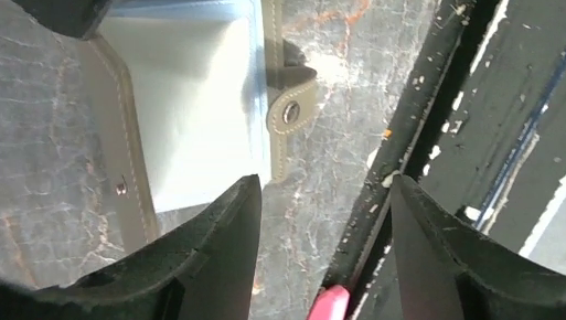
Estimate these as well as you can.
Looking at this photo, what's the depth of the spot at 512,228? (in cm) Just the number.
32.5

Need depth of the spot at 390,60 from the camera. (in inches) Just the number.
9.2

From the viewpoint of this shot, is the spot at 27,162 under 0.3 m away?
yes

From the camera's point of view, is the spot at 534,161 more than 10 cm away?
yes

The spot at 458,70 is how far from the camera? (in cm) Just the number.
24.7

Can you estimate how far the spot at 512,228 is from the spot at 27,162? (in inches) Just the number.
11.6

